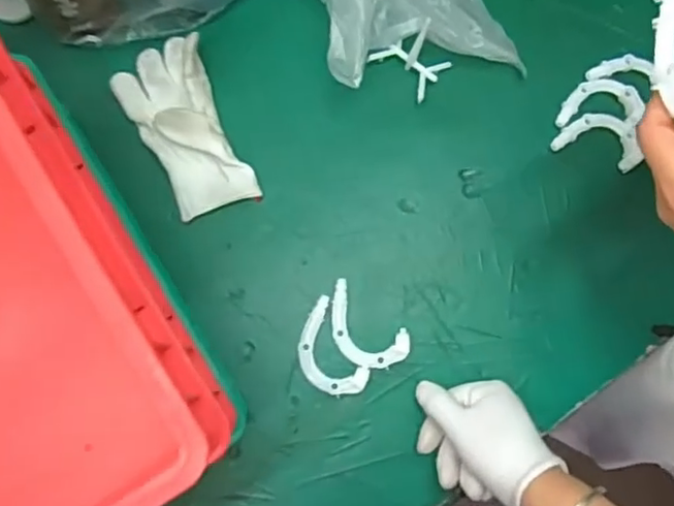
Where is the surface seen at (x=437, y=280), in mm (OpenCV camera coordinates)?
(89, 24, 568)

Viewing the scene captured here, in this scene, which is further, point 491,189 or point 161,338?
point 491,189

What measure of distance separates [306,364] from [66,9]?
35.8 cm

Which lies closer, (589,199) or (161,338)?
(161,338)

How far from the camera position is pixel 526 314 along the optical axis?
1.851 feet

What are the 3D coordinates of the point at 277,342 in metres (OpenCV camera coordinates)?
(-0.051, 0.076, 0.553)

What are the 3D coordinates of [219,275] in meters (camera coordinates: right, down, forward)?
(-0.101, 0.019, 0.565)

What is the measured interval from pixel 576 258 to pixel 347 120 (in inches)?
9.68

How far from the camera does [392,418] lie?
21.56 inches

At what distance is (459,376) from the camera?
550 mm

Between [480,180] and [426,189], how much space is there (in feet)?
0.164

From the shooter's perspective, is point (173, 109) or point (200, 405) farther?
point (173, 109)

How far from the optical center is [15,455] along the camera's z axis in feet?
1.269

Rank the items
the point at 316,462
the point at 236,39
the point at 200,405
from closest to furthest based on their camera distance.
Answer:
the point at 200,405, the point at 316,462, the point at 236,39

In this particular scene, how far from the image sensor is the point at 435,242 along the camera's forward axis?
574 mm

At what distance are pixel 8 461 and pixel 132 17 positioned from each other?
0.374m

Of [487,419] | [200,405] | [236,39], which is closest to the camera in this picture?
[200,405]

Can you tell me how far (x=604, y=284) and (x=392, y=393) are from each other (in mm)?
219

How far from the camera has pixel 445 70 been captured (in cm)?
59.6

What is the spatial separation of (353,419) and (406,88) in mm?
300

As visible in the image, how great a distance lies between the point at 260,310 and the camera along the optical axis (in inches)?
22.02

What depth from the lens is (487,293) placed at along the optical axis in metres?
0.564

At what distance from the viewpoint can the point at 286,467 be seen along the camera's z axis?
54.3cm
